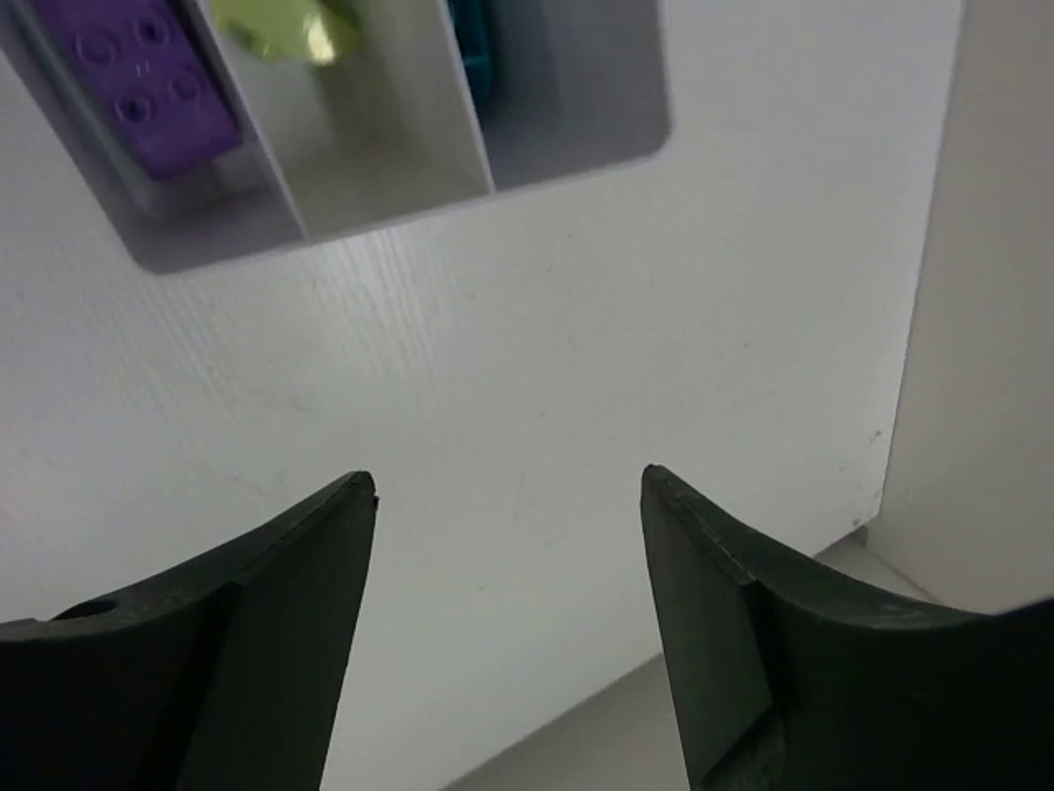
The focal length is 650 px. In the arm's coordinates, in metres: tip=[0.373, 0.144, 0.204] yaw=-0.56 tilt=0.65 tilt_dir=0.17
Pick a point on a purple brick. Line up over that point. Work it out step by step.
Purple brick: pixel (137, 61)
Spot straight below the gripper: (325, 293)
Error right in the picture ≈ -0.052 m
Error up in the picture ≈ 0.090 m
Picture right, in the arm's axes = (cos(yaw), sin(yaw)) = (cos(-0.56), sin(-0.56)) = (0.847, -0.531)
Picture up, in the arm's axes = (-sin(yaw), cos(yaw)) = (0.531, 0.847)
Move = error right × picture right + error up × picture up = -0.052 × (0.847, -0.531) + 0.090 × (0.531, 0.847) = (0.004, 0.104) m
Target = tip + move = (0.373, 0.144) + (0.004, 0.104) = (0.377, 0.248) m
Length of the move = √(0.004² + 0.104²) = 0.104 m
Lined up already (within 0.02 m)? 0.104 ≥ 0.02, so no
